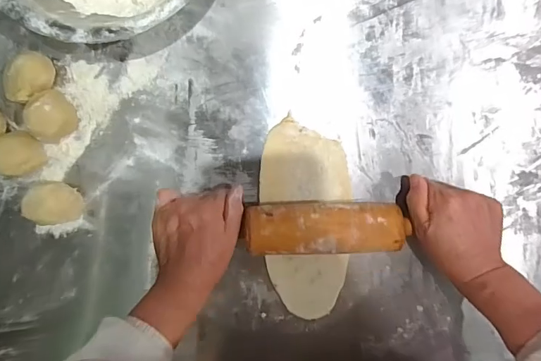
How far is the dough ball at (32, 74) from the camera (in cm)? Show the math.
Edge pixels: (2, 77), (55, 77)
True size: about 6.2 cm
Apparent size = 55 - 2 = 53 px
Focal length: about 400 px
Distance = focal length * true size / apparent size = 400 * 6.2 / 53 = 46.8 cm
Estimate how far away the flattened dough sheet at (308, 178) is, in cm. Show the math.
Edge pixels: (305, 126), (305, 319)
True size: about 22.9 cm
Apparent size = 319 - 126 = 193 px
Distance = focal length * true size / apparent size = 400 * 22.9 / 193 = 47.5 cm
